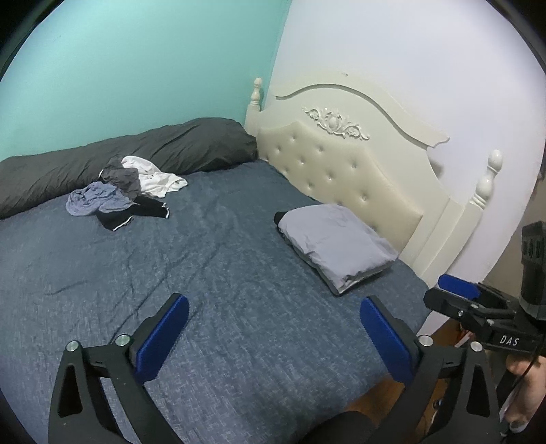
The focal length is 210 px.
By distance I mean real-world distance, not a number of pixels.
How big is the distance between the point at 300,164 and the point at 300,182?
95 millimetres

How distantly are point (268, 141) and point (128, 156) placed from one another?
808 mm

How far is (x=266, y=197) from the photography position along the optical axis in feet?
3.220

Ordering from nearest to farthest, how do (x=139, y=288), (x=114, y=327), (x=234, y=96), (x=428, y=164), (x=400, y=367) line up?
(x=400, y=367), (x=114, y=327), (x=139, y=288), (x=428, y=164), (x=234, y=96)

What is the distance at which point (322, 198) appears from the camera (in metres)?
0.998

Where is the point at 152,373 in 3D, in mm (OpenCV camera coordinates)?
(-52, 59, 65)

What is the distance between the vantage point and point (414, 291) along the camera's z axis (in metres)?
0.600

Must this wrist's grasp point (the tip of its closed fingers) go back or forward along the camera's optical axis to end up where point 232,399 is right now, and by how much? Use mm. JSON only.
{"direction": "forward", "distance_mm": 184}

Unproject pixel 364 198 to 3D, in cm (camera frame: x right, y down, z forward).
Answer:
(37.3, -15.6, 81.4)

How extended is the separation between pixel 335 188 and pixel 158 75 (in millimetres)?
1171

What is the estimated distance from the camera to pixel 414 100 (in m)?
0.559

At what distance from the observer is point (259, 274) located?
610 millimetres

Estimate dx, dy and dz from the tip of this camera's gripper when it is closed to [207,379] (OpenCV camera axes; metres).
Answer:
(-0.135, 0.254, 0.209)

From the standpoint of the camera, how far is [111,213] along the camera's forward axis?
62.7cm

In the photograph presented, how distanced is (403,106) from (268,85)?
0.983 meters

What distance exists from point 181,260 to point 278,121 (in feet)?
3.099

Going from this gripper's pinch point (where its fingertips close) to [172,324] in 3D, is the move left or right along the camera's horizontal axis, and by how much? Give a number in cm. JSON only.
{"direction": "left", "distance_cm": 5.1}

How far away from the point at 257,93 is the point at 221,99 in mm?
246

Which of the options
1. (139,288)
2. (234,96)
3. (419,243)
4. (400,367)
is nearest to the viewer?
(400,367)

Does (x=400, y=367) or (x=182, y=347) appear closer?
(x=400, y=367)

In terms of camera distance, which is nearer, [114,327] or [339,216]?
[114,327]

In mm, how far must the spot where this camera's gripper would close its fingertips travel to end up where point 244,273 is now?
490

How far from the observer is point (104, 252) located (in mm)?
512

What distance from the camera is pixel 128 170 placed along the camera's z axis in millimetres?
764

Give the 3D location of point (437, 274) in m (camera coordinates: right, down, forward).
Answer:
(0.608, 0.141, 0.609)

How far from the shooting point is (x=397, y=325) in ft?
0.261
